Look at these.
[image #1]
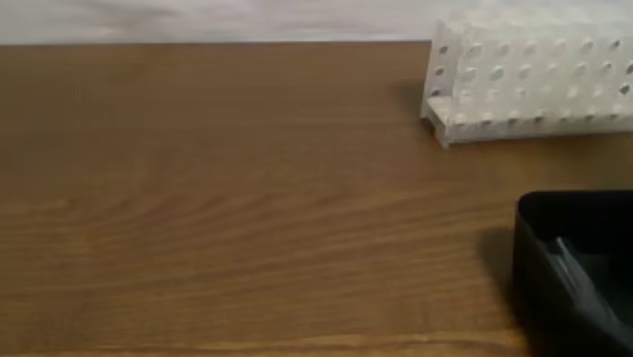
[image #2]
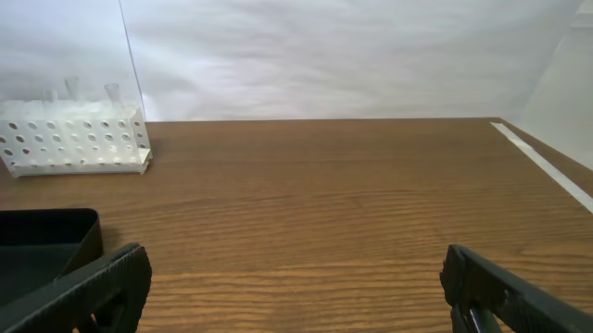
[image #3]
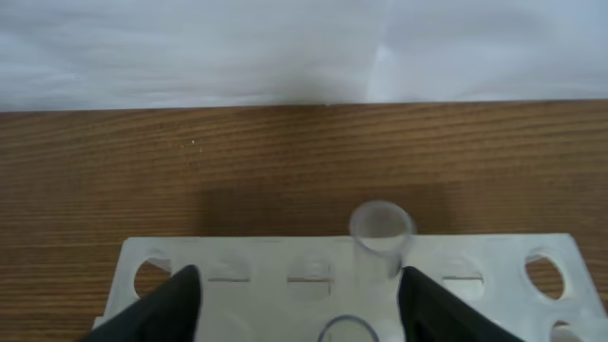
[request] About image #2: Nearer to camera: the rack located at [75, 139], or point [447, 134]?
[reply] rack located at [75, 139]
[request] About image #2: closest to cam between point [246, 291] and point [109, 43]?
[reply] point [246, 291]
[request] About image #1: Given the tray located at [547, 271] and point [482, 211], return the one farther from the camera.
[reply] point [482, 211]
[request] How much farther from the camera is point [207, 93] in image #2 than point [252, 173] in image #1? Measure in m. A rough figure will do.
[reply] 0.16
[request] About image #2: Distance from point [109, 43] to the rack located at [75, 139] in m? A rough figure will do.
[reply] 0.21
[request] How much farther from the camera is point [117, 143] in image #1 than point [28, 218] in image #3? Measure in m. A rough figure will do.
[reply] 0.22
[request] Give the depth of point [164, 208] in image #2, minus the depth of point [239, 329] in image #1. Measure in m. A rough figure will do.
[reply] 0.06
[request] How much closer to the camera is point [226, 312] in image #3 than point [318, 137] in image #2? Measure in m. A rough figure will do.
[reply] 0.46
